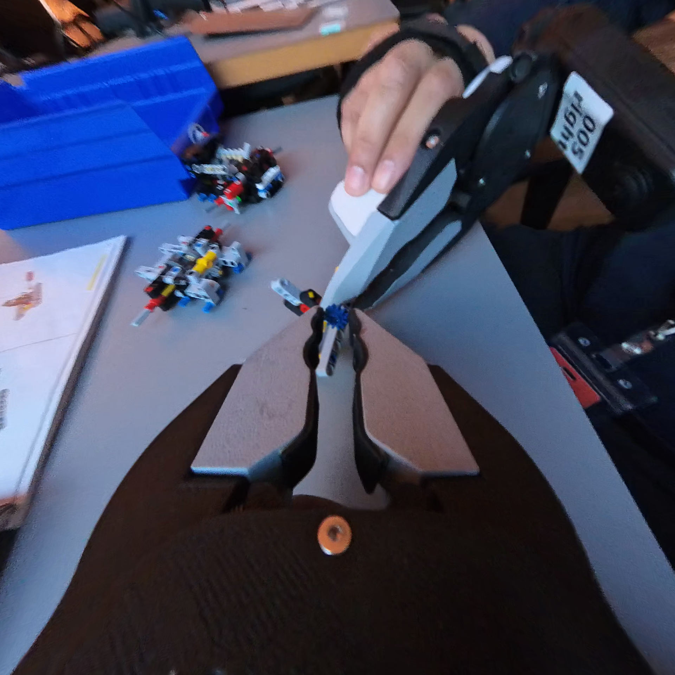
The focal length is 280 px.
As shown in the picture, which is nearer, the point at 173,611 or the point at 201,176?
the point at 173,611

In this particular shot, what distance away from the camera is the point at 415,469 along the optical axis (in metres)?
0.064

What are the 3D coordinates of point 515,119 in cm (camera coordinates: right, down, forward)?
(8.7, -10.7, 13.9)

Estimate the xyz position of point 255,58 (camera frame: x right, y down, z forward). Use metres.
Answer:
(-0.117, -0.399, 0.405)

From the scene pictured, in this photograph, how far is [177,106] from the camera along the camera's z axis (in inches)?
16.40

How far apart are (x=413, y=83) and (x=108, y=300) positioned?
297mm

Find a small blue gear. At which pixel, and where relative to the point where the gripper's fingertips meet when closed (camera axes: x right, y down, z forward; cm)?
(333,315), offset (-0.2, 0.3, 0.2)

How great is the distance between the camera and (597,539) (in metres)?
0.127

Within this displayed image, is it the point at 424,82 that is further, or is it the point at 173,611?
the point at 424,82

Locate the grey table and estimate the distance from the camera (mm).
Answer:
(457,347), 187 mm

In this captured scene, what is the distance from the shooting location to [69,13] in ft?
2.201

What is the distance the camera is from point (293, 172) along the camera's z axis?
0.338m

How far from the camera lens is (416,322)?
20.2cm

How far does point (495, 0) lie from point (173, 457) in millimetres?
348

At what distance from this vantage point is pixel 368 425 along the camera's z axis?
7.4 cm

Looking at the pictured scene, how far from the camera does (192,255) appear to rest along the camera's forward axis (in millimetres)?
250

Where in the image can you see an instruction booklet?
(47, 329)

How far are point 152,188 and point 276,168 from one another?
149mm

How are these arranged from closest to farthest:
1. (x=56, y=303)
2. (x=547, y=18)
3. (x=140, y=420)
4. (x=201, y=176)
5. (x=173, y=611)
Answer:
(x=173, y=611)
(x=547, y=18)
(x=140, y=420)
(x=56, y=303)
(x=201, y=176)

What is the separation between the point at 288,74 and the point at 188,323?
438mm
